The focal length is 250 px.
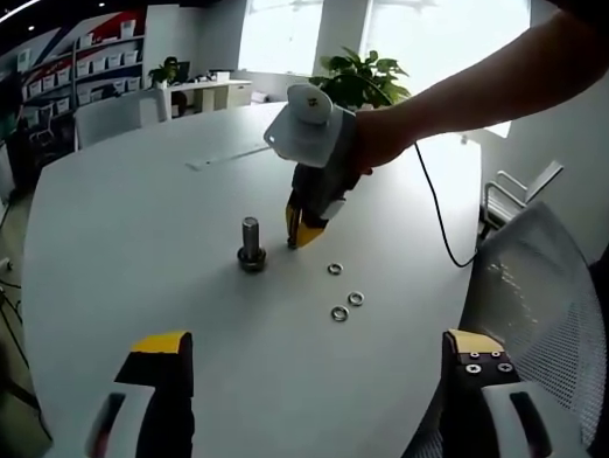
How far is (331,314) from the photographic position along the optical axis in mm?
260

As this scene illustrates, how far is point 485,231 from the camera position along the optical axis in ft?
4.217

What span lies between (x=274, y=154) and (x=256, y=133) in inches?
7.89

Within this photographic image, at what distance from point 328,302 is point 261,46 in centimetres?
400.1

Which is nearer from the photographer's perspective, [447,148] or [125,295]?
[125,295]

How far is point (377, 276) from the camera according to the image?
0.314m

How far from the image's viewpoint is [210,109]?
289.6cm

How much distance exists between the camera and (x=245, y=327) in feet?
0.766

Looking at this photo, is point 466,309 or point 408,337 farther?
point 466,309

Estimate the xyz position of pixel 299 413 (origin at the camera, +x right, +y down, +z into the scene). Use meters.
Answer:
(-0.005, 0.157, 0.169)

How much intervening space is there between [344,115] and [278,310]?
0.210 meters

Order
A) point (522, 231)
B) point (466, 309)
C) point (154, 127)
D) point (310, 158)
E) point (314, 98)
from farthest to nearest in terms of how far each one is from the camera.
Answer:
point (154, 127), point (522, 231), point (466, 309), point (310, 158), point (314, 98)

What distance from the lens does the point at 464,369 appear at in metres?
0.067

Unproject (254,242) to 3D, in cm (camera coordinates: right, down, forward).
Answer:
(-5.6, 1.5, 27.8)

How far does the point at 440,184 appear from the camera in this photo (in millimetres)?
632

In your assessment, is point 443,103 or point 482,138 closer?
point 443,103

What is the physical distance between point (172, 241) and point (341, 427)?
31.3 cm

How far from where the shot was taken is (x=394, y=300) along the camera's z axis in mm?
282

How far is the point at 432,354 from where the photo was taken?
22.2cm

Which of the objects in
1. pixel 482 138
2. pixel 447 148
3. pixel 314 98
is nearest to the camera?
pixel 314 98

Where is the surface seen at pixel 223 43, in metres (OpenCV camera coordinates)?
(-1.461, -3.290, 3.328)

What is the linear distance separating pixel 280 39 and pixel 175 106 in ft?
5.742

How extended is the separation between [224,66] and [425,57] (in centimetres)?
332.9
